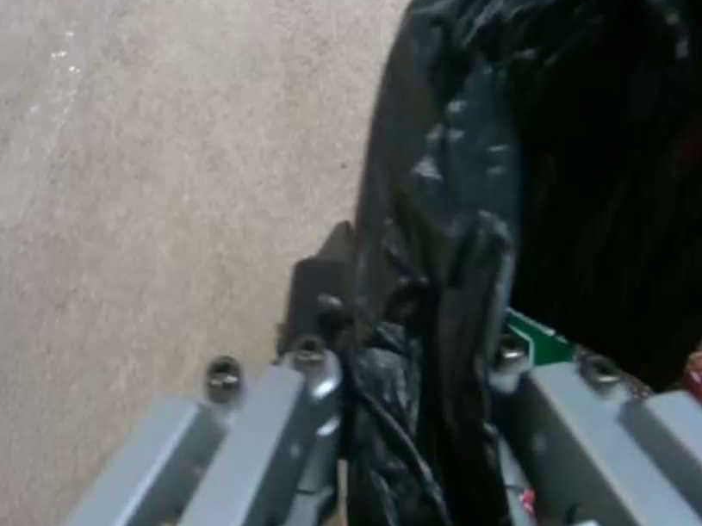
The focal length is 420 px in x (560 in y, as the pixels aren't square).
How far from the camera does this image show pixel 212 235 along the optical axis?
0.385 meters

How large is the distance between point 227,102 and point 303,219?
5.60 inches

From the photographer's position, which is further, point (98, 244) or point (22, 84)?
point (22, 84)

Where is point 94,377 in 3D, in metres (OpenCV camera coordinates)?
(-0.211, 0.071, 0.332)

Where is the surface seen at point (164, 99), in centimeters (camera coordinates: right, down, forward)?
(-20.4, -13.4, 44.5)

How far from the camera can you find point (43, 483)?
30.1 cm

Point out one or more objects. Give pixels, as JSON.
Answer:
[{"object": "black liner", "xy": [590, 165]}]

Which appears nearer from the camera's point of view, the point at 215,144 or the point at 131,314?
the point at 131,314

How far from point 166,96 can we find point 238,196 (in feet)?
0.439

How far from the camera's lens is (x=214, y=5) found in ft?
1.659

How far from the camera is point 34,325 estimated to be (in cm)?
34.4

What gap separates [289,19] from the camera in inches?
19.84

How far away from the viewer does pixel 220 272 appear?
0.372 metres

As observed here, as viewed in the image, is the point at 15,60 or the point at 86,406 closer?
the point at 86,406

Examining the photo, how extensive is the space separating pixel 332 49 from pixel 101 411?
36.8cm

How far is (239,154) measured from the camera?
1.386 ft

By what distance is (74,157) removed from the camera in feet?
1.347

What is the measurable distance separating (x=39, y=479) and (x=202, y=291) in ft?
0.525
